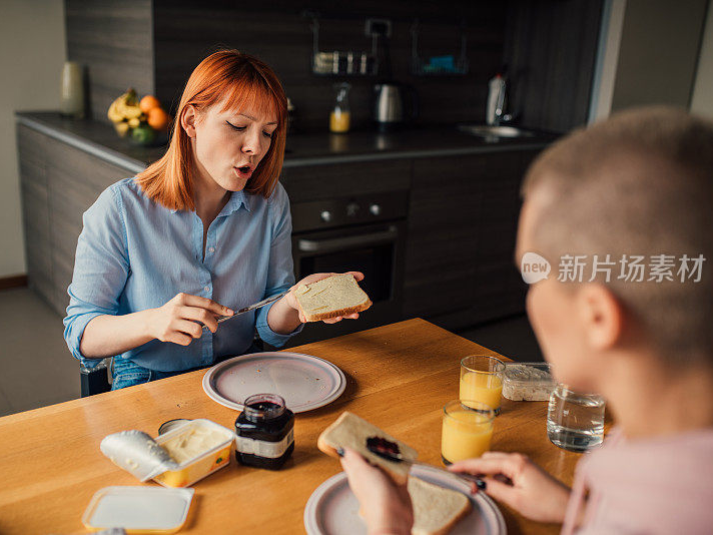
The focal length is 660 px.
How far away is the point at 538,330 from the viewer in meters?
0.72

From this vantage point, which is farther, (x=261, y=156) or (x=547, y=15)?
(x=547, y=15)

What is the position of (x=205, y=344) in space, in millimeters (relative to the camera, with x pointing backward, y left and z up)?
(-1580, 360, -183)

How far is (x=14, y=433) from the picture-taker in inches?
42.2

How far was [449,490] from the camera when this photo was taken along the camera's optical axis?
3.14ft

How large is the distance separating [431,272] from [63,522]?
2540mm

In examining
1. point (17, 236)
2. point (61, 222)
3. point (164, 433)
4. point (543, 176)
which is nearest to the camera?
point (543, 176)

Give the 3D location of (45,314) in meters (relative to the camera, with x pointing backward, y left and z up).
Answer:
(-3.38, 1.60, -0.24)

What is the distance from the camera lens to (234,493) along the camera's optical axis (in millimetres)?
958

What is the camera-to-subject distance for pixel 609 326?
0.61 meters

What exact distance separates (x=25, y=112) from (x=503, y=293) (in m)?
2.74

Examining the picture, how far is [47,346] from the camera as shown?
10.0ft

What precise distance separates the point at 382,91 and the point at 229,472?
277cm

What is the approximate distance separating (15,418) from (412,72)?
10.1 feet

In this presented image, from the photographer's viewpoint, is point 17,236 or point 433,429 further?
point 17,236

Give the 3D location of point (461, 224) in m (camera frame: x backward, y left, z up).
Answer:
(-3.32, -0.52, 0.21)

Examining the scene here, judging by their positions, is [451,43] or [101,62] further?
[451,43]

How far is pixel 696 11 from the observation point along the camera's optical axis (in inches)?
155

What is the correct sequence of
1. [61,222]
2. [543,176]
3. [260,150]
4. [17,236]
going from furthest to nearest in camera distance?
[17,236] > [61,222] > [260,150] > [543,176]

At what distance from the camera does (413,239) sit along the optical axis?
3.14 m

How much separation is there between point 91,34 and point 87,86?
0.27 meters

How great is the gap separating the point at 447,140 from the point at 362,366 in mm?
2194

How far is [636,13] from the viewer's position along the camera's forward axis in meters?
3.60
